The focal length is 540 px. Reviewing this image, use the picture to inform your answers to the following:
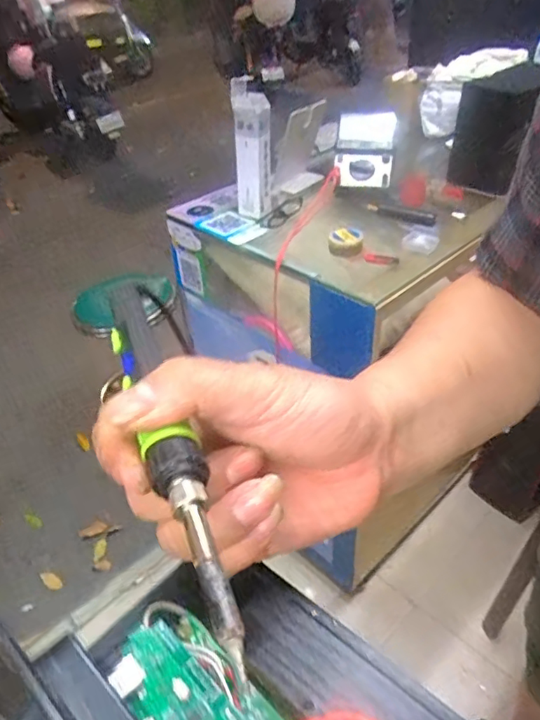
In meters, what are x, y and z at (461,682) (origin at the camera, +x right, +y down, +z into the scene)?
(0.428, 0.721, 1.179)

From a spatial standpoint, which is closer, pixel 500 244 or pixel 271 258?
pixel 500 244

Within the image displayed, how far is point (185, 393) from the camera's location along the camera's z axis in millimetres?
200

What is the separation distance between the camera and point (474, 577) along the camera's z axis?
1.30m

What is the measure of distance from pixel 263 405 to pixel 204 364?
2.8cm

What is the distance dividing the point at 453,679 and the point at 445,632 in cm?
9.9

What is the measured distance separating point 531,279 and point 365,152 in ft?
2.65

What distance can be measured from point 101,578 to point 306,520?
5.092ft

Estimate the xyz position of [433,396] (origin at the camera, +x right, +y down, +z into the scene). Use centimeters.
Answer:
(8.6, 2.0, 28.6)

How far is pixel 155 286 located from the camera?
1.84m

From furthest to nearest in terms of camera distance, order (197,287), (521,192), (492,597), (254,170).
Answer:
(492,597) > (197,287) > (254,170) > (521,192)

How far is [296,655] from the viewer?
234 mm

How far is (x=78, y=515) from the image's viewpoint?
186.7cm

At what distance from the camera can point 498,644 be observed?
1.23 meters

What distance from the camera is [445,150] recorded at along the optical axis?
56.29 inches

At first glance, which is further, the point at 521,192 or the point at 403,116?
the point at 403,116

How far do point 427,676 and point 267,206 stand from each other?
1.08 metres

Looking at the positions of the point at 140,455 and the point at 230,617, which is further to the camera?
the point at 140,455

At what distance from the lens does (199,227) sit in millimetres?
1041

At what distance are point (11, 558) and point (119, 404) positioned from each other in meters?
1.83

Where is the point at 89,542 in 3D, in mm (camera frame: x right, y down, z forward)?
(-575, 581, 1719)

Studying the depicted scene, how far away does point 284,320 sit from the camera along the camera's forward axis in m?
1.06

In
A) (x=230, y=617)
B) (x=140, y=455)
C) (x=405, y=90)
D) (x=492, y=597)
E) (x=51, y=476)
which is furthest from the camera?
(x=51, y=476)
